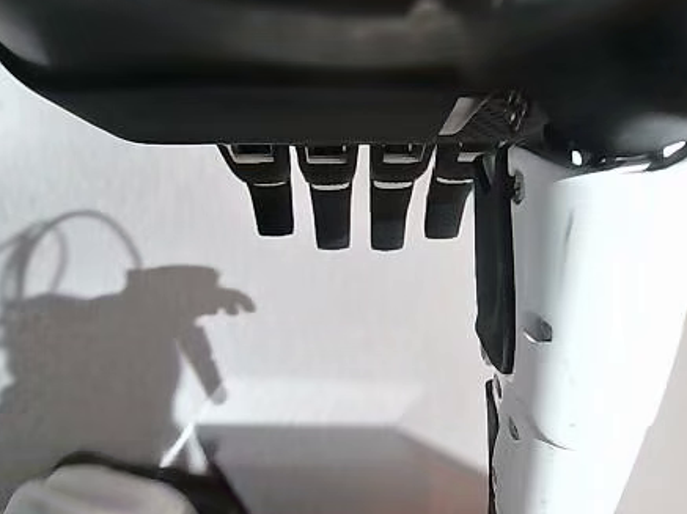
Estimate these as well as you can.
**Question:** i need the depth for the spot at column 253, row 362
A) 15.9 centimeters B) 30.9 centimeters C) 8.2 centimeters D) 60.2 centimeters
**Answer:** D

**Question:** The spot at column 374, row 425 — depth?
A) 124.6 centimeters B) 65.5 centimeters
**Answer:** B

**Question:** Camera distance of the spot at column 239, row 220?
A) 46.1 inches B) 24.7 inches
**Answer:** B

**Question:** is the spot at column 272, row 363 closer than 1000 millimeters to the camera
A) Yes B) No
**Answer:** A

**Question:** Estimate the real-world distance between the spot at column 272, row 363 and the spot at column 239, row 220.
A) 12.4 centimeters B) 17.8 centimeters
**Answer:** B

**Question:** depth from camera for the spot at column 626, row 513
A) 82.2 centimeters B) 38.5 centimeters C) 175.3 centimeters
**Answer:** A

